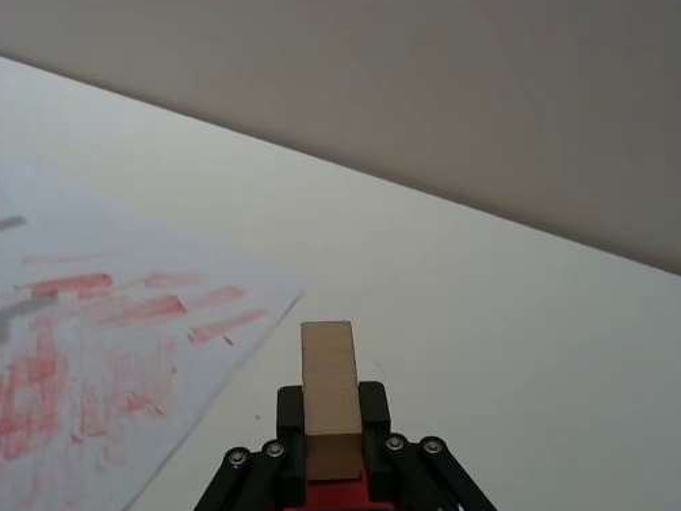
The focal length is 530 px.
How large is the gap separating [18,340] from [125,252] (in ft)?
0.252

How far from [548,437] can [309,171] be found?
24.2cm

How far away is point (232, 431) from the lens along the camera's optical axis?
0.724ft

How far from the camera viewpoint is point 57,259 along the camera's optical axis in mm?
296

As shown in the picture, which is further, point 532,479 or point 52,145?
point 52,145

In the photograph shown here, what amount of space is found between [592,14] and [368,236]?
0.183 meters

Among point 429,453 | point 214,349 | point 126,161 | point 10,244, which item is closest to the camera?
point 429,453

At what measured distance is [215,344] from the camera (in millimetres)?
257

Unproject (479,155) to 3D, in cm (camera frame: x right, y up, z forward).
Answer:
(9.8, 7.0, 37.9)

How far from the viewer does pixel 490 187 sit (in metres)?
0.386

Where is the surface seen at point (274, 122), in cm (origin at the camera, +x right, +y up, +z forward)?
(-5.4, 10.8, 43.2)

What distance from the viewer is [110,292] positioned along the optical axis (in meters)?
0.279

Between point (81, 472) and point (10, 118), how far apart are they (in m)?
0.343

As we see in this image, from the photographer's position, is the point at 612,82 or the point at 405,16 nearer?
the point at 612,82

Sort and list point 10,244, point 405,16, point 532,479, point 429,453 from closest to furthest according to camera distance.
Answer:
point 429,453
point 532,479
point 10,244
point 405,16

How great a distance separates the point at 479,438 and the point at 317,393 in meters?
0.105

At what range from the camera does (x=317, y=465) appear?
0.157m

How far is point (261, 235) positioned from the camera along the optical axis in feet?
1.079

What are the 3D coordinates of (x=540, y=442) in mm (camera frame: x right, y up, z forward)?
(87, -81, 231)

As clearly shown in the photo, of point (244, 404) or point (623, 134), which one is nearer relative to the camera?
point (244, 404)

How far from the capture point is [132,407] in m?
0.225

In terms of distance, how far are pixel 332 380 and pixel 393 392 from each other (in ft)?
0.303

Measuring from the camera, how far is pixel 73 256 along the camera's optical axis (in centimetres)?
30.0
